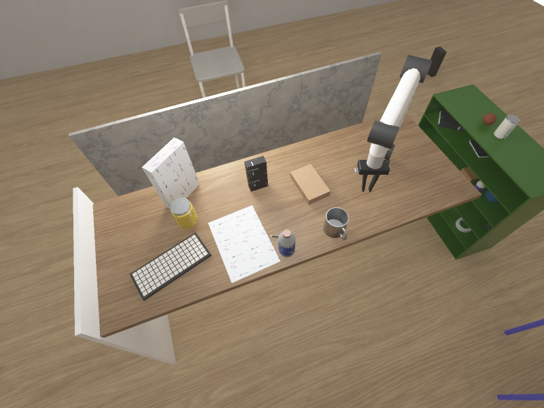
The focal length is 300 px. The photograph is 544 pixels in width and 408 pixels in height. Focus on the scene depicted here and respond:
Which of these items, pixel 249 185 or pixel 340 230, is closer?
pixel 340 230

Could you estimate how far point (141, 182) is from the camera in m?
1.849

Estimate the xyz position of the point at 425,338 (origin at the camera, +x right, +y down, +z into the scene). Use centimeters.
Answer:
(94.7, 83.4, 187.0)

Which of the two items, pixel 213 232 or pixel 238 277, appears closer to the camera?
pixel 238 277

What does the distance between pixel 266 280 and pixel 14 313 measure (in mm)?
1709

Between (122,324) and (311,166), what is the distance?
101.6 cm

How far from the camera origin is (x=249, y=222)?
1322 mm

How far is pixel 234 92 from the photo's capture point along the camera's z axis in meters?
1.576

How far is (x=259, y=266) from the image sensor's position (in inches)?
47.68

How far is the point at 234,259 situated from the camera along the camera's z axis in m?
1.232

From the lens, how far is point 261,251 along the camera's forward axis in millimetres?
1246

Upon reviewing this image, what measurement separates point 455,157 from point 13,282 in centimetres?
320.6

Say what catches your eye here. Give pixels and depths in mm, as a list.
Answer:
- box (256, 173): 1319 mm
- bottle (286, 243): 1137 mm

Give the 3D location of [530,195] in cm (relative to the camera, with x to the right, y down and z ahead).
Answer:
(127.2, -4.2, 148.8)

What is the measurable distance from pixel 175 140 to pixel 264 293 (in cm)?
125.1

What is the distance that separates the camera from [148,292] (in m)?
1.154

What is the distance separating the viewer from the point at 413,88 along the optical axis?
98.5 centimetres

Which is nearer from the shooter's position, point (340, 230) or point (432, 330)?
point (340, 230)
